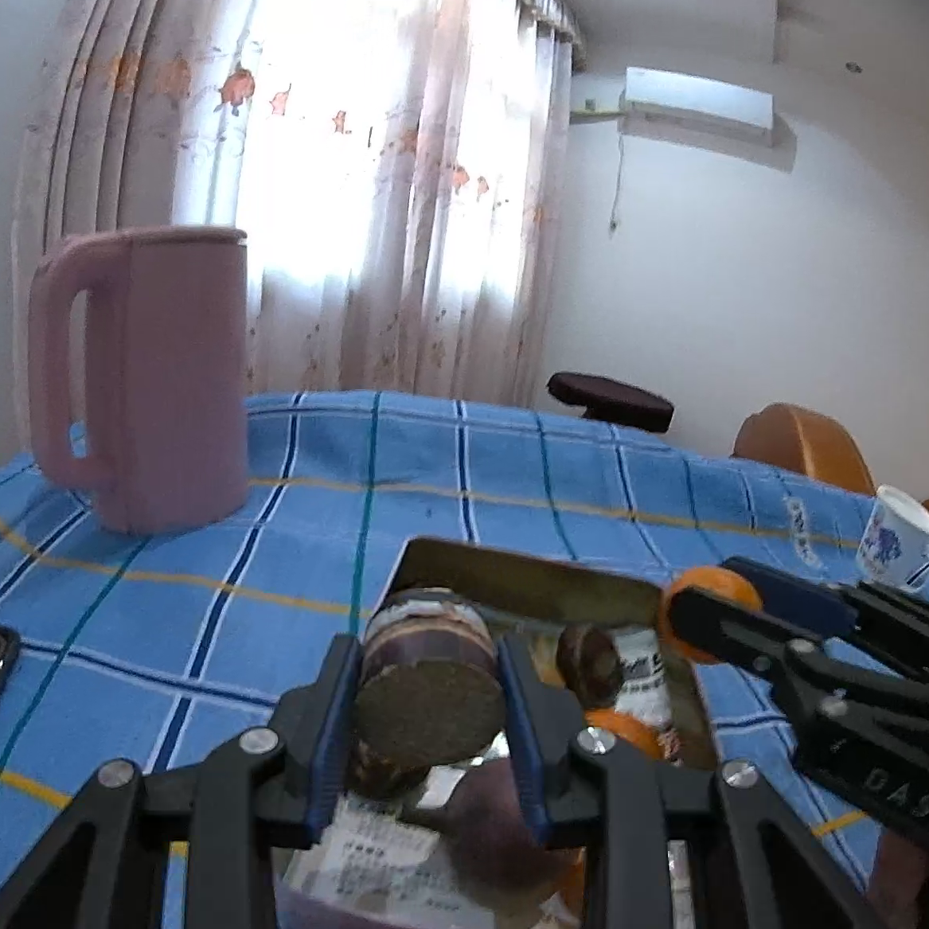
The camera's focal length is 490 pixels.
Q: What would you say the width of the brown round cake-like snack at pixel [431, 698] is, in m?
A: 0.028 m
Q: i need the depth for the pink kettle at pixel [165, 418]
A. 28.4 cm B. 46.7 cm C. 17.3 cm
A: A. 28.4 cm
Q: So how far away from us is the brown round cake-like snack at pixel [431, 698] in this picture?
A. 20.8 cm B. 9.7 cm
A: B. 9.7 cm
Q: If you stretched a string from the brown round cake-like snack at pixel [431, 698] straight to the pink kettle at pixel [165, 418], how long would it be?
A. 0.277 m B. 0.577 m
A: A. 0.277 m
